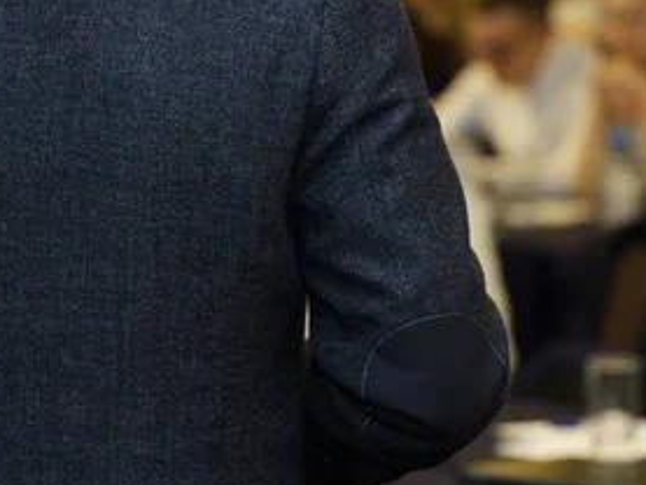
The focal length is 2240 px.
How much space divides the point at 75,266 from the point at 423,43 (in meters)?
3.20

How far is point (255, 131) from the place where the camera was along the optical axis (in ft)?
5.15

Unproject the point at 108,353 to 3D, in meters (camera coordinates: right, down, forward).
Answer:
(-0.15, 0.08, 1.57)

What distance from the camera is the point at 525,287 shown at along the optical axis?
21.1 ft

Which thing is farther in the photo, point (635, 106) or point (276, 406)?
point (635, 106)

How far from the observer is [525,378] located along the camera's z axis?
4.15 meters

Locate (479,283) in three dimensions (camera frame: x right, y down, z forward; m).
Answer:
(0.12, 0.03, 1.66)

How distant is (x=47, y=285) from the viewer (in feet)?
5.14

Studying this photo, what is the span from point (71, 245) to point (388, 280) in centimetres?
23

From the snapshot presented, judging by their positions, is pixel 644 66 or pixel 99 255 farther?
pixel 644 66

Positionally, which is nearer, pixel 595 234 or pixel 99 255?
pixel 99 255

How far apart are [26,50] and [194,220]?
6.6 inches

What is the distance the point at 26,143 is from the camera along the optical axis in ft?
5.10

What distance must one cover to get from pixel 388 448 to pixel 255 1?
0.36m

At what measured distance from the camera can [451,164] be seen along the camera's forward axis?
1.66 m

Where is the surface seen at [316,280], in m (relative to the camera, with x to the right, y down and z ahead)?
(-0.01, 0.03, 1.63)

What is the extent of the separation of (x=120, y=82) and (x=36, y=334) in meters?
0.19

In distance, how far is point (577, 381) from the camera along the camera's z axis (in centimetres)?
405

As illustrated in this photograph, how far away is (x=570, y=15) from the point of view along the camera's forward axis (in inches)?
403

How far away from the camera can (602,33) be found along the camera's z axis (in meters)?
7.54

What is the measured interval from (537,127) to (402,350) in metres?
7.08
